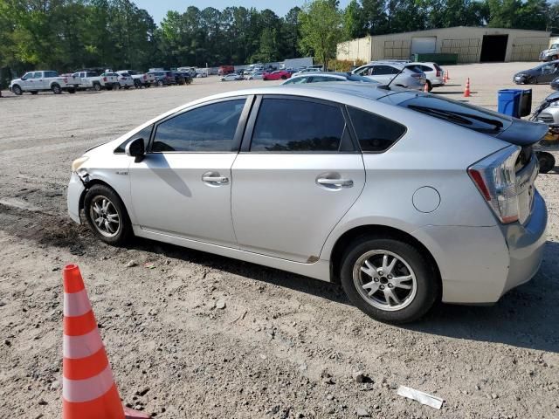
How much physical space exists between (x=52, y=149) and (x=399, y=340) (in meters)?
10.2

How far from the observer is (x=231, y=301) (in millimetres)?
3717

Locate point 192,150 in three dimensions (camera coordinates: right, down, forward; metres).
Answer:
(-0.77, -0.52, 4.00)

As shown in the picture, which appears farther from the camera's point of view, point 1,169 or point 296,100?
point 1,169

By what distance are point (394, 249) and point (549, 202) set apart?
12.2 feet

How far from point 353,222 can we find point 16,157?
9.49 metres

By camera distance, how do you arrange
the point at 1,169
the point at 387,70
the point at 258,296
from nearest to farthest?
the point at 258,296
the point at 1,169
the point at 387,70

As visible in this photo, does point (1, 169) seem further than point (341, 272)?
Yes

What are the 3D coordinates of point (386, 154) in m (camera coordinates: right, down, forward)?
(0.73, -0.37, 3.08)

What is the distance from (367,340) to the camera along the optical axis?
3133 millimetres

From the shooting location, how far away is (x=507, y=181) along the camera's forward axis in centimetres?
285

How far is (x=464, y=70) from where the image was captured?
158 feet

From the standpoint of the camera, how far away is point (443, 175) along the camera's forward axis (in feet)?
9.43

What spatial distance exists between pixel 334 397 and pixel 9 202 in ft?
19.7

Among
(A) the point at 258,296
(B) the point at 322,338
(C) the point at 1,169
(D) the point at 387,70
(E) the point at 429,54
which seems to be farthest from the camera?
(E) the point at 429,54

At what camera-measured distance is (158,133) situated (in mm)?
4262

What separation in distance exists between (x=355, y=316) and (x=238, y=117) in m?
1.88

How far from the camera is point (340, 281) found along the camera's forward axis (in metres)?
3.67

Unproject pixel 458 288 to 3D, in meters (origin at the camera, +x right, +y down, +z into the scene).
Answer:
(1.18, 0.52, 2.97)

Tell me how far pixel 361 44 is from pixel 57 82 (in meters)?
46.3

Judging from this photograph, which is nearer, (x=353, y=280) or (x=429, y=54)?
(x=353, y=280)

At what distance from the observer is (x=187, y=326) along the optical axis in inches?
133

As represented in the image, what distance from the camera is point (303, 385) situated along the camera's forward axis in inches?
108
